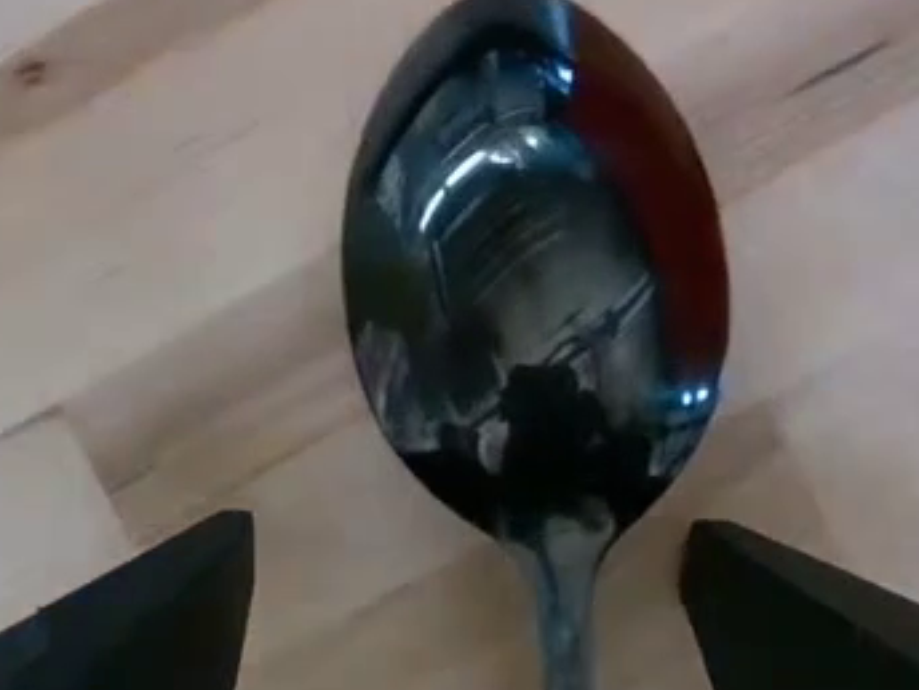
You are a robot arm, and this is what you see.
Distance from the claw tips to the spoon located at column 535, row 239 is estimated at 0.04 m.
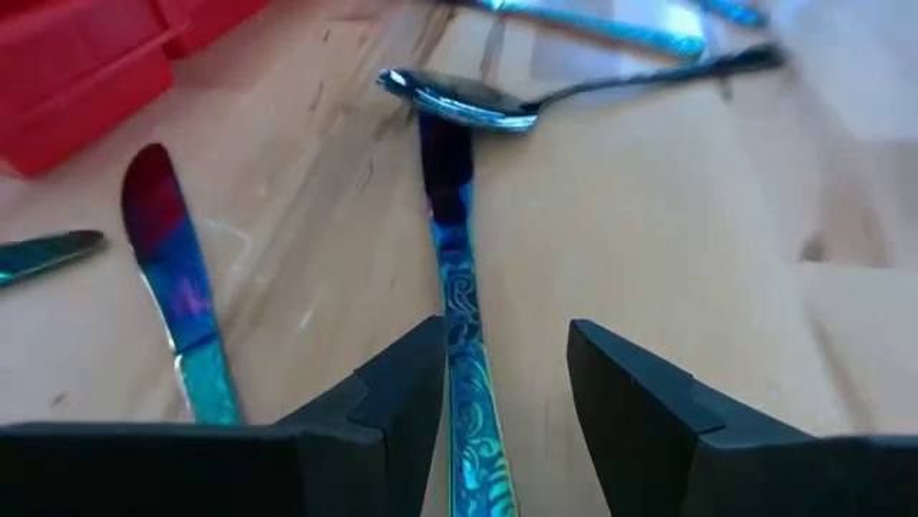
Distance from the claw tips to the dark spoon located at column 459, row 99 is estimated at 0.10 m.
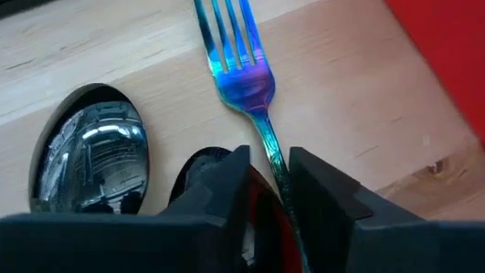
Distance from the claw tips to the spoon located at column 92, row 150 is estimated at 0.06 m.
